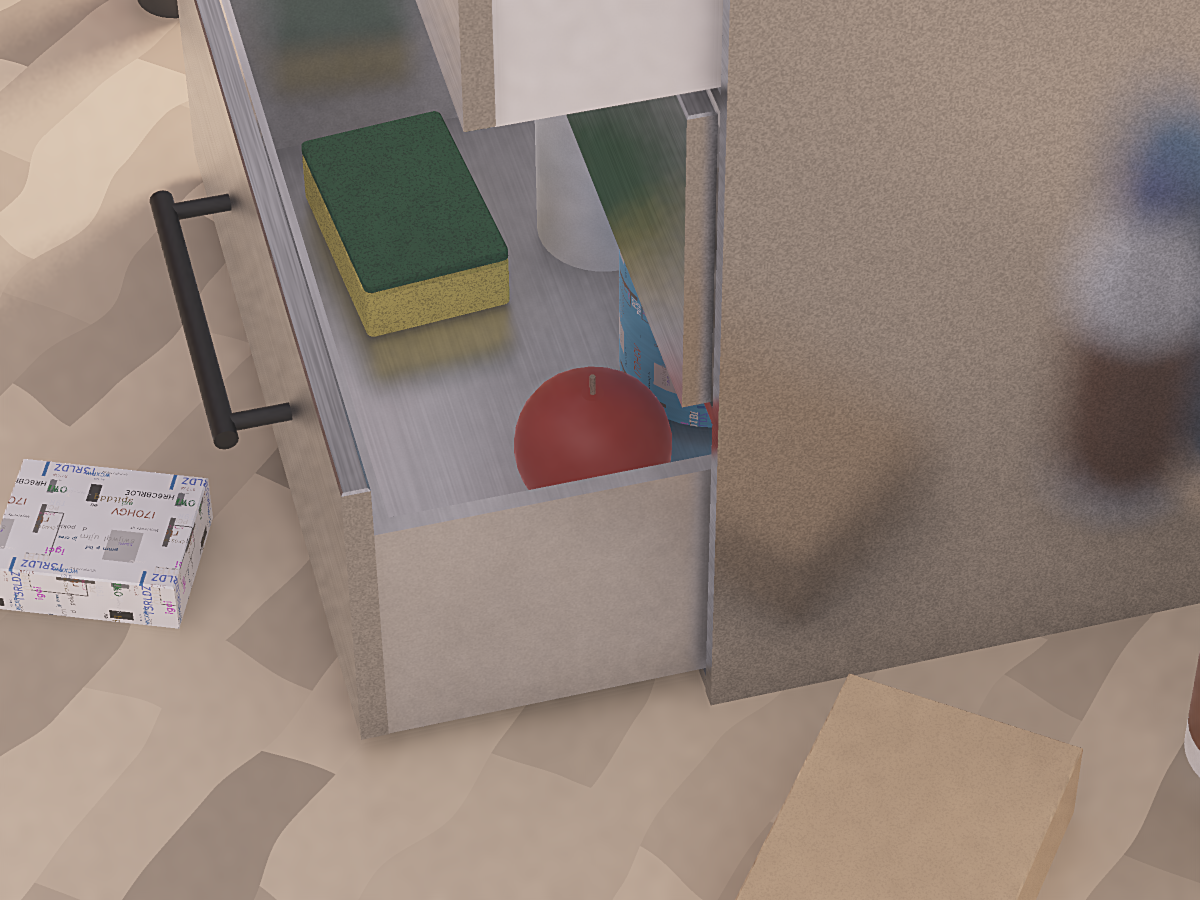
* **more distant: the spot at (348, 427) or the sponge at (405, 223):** sponge at (405, 223)
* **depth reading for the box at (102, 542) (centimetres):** 158
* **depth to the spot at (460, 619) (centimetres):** 149
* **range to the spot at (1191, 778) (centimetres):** 152
